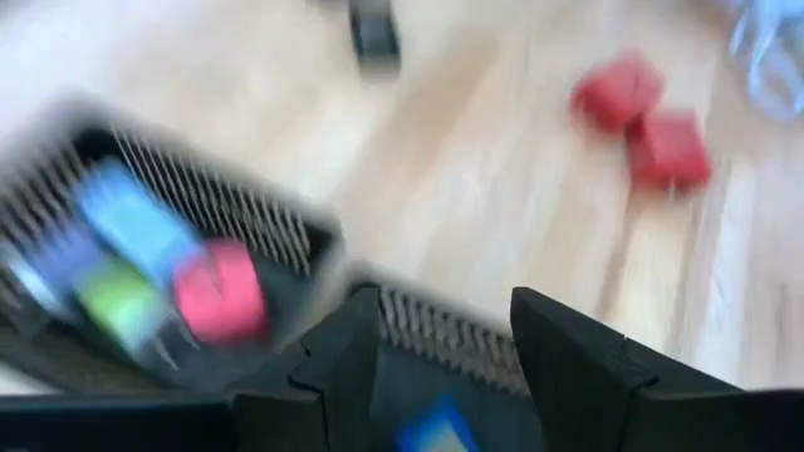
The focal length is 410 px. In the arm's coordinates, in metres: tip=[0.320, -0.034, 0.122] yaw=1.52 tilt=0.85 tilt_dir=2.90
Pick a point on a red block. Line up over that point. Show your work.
Red block: pixel (618, 92)
Going straight down, the gripper lands at: (376, 373)
Offset right in the picture: about 0.177 m
Offset up in the picture: about 0.205 m
Picture right, in the arm's axes = (cos(yaw), sin(yaw)) = (cos(1.52), sin(1.52)) = (0.051, 0.999)
Picture up, in the arm's axes = (-sin(yaw), cos(yaw)) = (-0.999, 0.051)
Move = offset right * picture right + offset up * picture up = 0.177 * (0.051, 0.999) + 0.205 * (-0.999, 0.051) = (-0.196, 0.187) m
Goal = tip + move = (0.320, -0.034) + (-0.196, 0.187) = (0.124, 0.153) m
Length of the move = sqrt((-0.196)^2 + 0.187^2) = 0.271 m
Lined up already (within 0.02 m)? 0.271 >= 0.02, so no
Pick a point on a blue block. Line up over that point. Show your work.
Blue block: pixel (148, 234)
Going straight down, the gripper lands at: (376, 373)
Offset right in the picture: about -0.117 m
Offset up in the picture: about 0.054 m
Picture right, in the arm's axes = (cos(yaw), sin(yaw)) = (cos(1.52), sin(1.52)) = (0.051, 0.999)
Picture up, in the arm's axes = (-sin(yaw), cos(yaw)) = (-0.999, 0.051)
Move = offset right * picture right + offset up * picture up = -0.117 * (0.051, 0.999) + 0.054 * (-0.999, 0.051) = (-0.060, -0.114) m
Goal = tip + move = (0.320, -0.034) + (-0.060, -0.114) = (0.260, -0.148) m
Length of the move = sqrt((-0.060)^2 + (-0.114)^2) = 0.129 m
Lined up already (within 0.02 m)? 0.129 >= 0.02, so no
